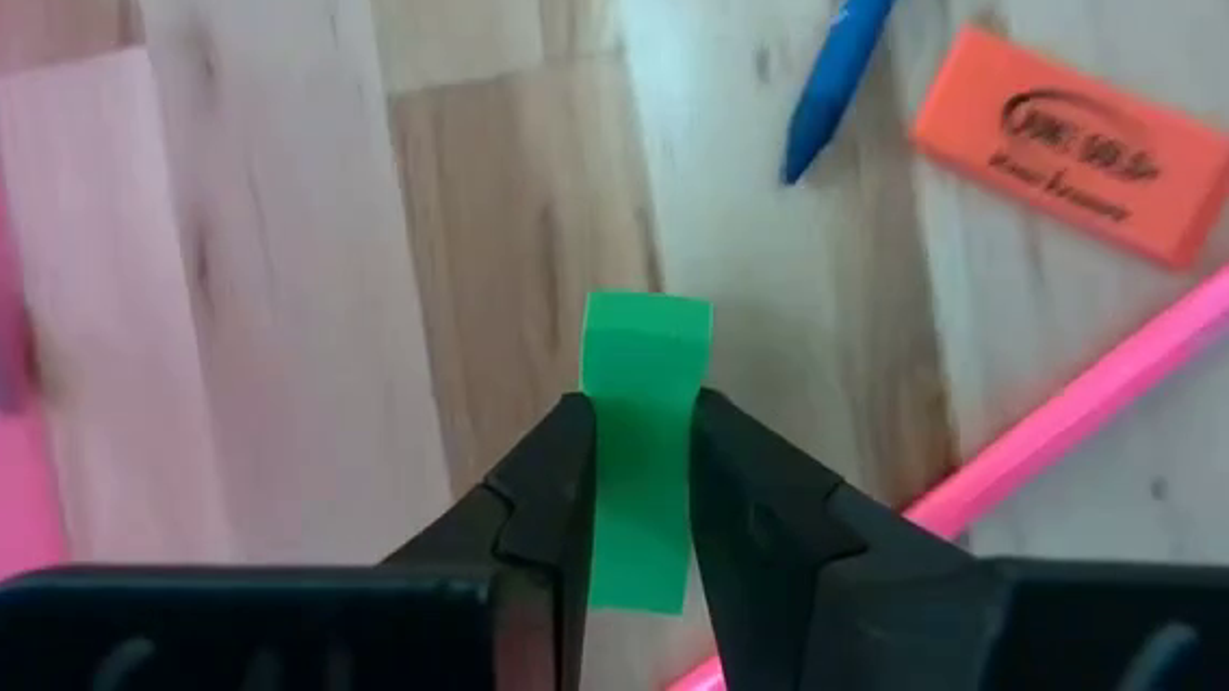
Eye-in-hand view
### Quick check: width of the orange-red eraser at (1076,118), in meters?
0.021 meters

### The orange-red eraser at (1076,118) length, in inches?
1.9 inches

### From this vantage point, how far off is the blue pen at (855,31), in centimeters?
11.2 centimeters

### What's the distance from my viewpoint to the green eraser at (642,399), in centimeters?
9.8 centimeters

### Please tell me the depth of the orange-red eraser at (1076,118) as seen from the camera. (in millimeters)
108 millimeters

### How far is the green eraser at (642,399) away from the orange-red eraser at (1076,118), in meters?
0.081 meters

